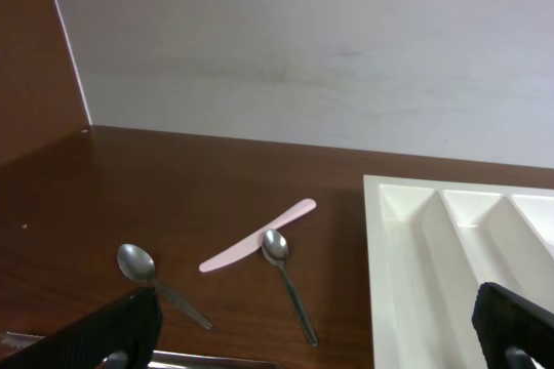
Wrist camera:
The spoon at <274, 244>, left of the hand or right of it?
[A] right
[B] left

B

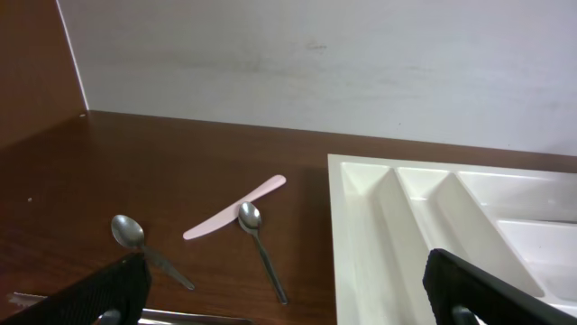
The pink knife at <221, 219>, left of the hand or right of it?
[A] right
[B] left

B

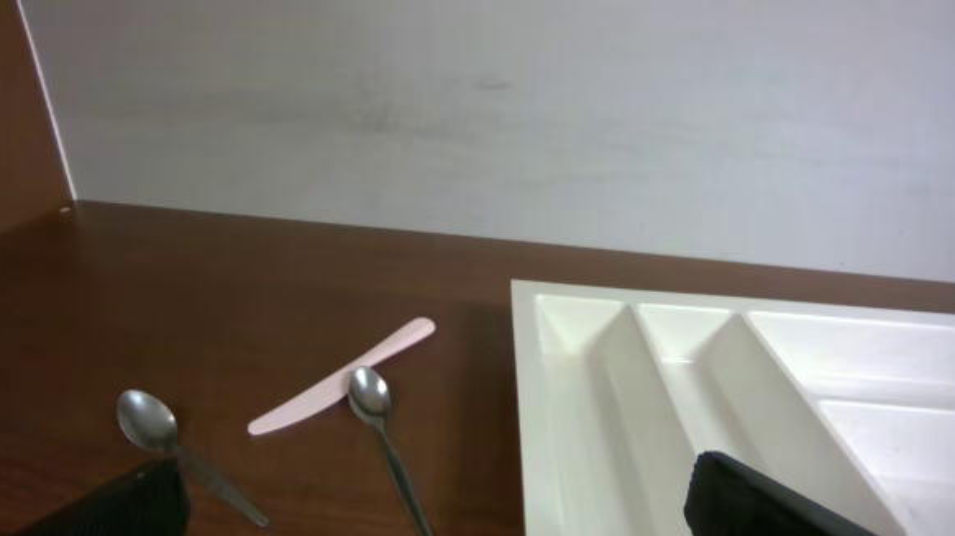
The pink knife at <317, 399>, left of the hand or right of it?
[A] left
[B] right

A

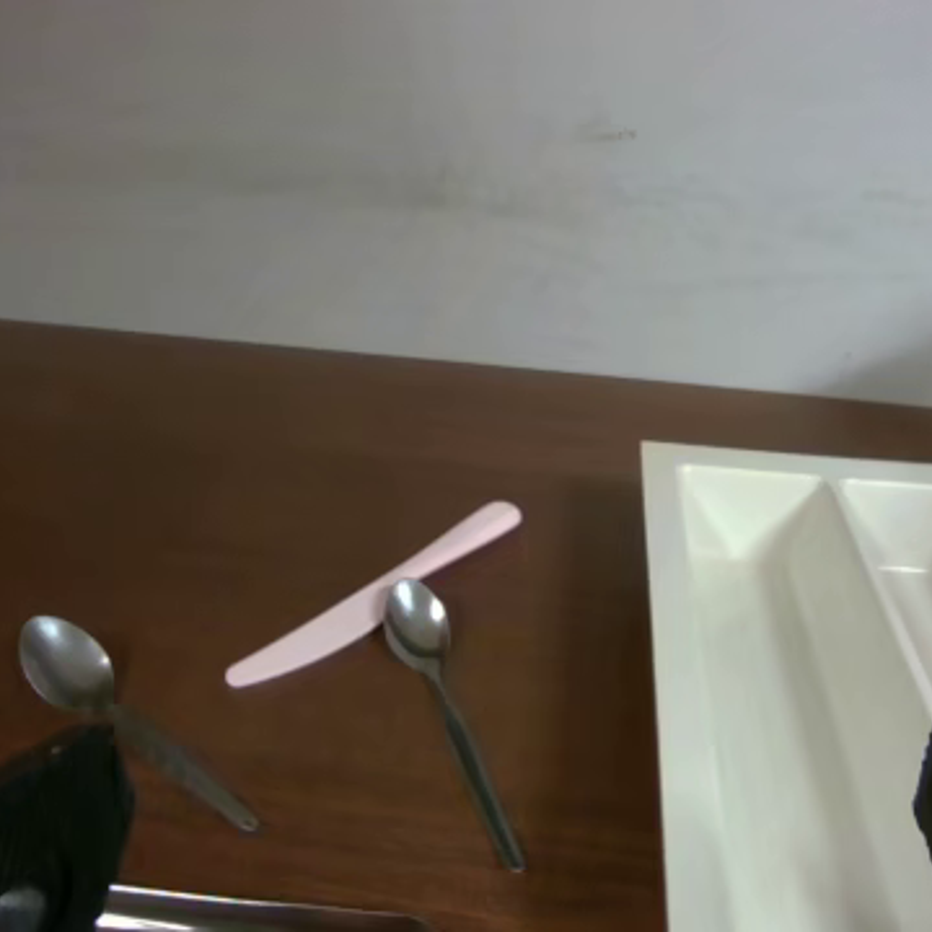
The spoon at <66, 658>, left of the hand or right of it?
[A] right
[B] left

B

